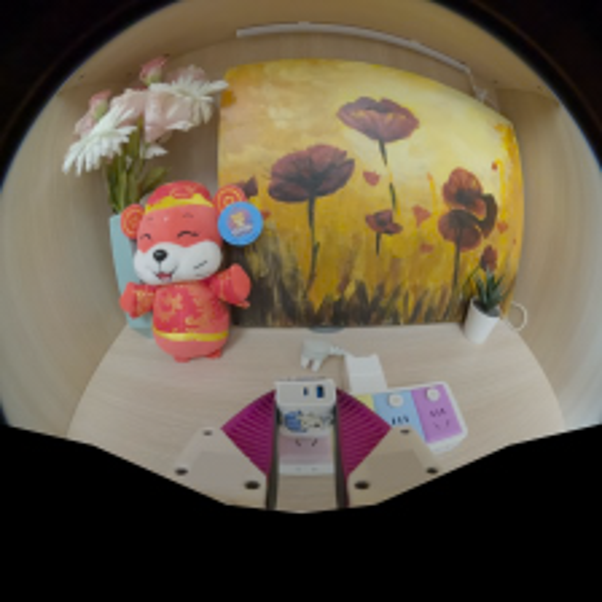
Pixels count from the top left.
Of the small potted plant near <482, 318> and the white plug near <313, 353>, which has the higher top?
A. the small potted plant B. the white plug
A. the small potted plant
